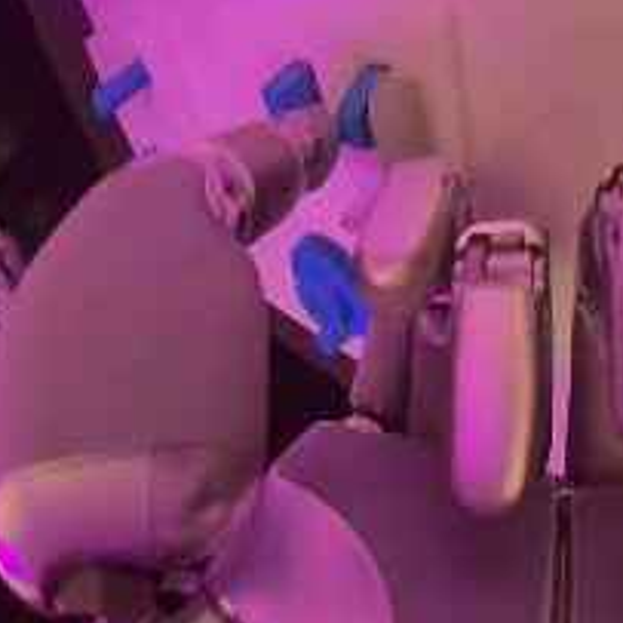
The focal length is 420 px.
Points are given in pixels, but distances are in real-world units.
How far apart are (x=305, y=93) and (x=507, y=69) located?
0.233 feet

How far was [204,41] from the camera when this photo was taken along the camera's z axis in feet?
0.602

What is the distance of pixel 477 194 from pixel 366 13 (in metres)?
0.061

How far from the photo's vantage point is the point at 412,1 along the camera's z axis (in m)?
0.099

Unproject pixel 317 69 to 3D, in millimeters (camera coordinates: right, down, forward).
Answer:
(2, -69, 138)

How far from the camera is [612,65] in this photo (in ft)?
0.249

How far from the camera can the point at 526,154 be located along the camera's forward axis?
0.357ft

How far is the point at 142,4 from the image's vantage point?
0.672ft

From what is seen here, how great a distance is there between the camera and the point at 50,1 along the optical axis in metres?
0.352

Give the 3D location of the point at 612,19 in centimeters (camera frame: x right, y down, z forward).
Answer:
(7.0, -5.0, 6.9)

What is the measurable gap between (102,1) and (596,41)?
1.005 ft

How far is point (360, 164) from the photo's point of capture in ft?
0.547

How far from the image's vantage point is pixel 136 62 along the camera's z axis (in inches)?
8.94

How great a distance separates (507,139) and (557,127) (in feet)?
0.053

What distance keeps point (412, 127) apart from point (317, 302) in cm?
12.8

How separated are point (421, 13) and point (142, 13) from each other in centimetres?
19.1

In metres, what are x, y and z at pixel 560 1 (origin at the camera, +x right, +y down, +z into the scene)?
(0.059, -0.056, 0.075)

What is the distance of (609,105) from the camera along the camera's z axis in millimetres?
82
